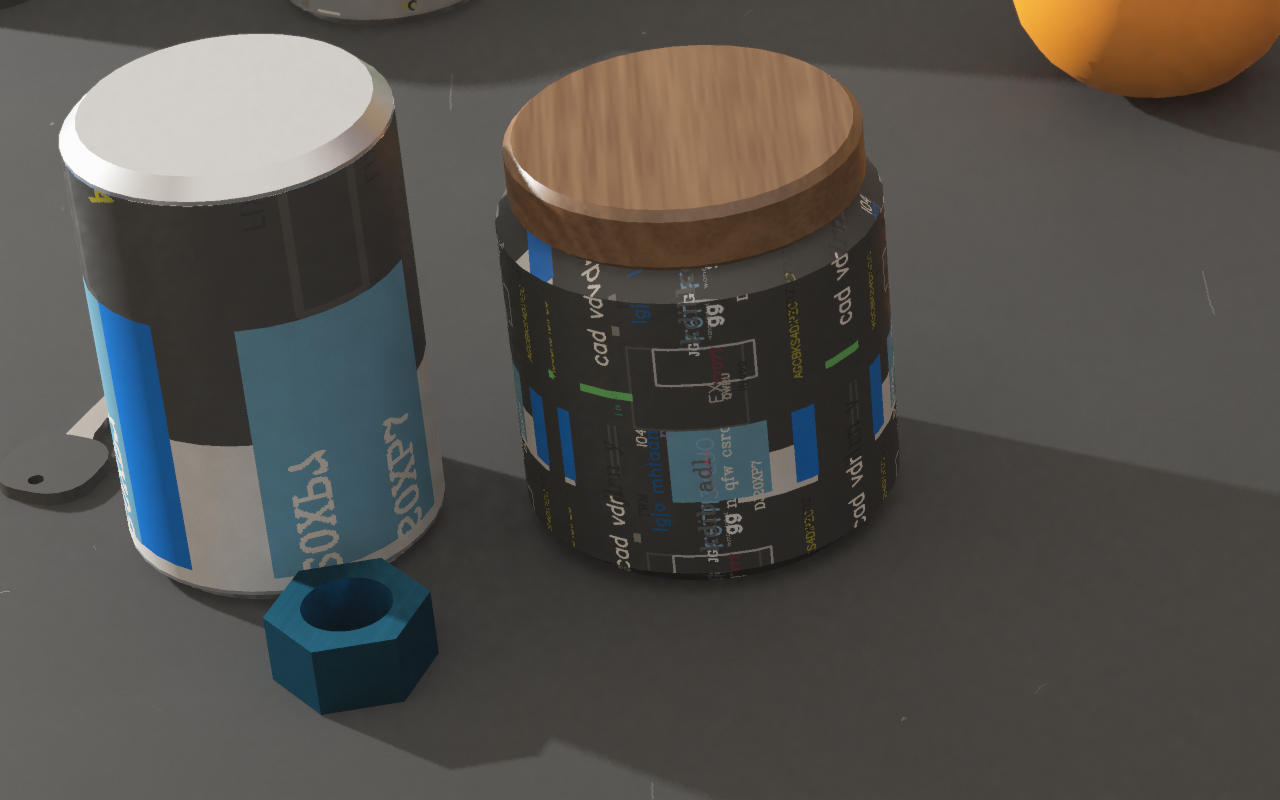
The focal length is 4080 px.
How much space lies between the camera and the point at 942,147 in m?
1.079

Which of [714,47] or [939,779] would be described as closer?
[939,779]

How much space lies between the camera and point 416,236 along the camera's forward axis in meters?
1.063

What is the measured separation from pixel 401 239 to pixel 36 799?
147mm

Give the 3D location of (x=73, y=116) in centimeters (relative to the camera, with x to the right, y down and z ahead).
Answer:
(-12.5, -6.2, 89.9)

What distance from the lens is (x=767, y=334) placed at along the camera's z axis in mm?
880

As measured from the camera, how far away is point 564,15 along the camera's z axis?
1164 mm

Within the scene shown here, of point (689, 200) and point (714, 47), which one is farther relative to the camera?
point (714, 47)

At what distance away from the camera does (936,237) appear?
1.039 m

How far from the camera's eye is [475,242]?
3.470 feet

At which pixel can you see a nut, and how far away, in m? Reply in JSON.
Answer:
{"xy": [351, 636], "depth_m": 0.882}

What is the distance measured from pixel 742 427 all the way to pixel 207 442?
11.8 centimetres

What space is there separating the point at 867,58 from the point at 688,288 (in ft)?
0.877

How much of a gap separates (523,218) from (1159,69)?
23.8cm

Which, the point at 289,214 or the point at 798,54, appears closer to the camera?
the point at 289,214

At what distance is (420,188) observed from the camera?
1085 mm

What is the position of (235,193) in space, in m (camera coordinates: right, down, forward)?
(-0.086, -0.044, 0.868)

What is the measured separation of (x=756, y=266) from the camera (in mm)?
876
